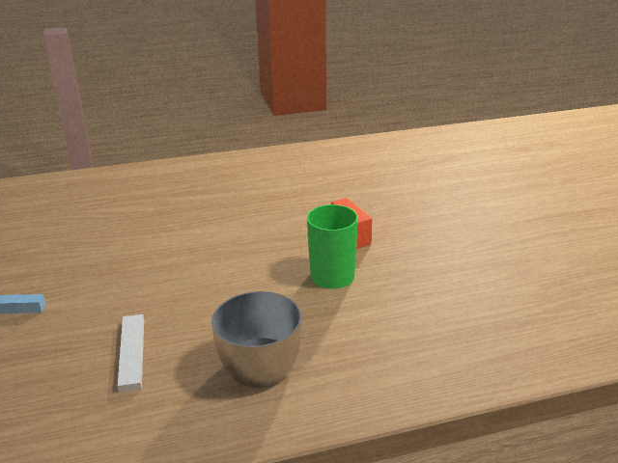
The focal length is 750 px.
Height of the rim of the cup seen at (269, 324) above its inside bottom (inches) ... 2 in
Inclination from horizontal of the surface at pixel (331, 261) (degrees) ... 88 degrees
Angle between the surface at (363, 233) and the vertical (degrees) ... 0 degrees
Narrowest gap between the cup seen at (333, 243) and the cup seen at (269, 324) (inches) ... 3 in
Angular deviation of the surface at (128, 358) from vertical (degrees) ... 90 degrees
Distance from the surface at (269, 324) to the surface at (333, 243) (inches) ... 4 in
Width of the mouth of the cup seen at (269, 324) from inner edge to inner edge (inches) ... 3 in
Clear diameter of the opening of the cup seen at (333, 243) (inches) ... 2 in
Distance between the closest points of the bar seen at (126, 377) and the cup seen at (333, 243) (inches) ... 6 in
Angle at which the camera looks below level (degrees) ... 32 degrees
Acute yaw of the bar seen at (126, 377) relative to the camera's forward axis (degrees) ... 9 degrees
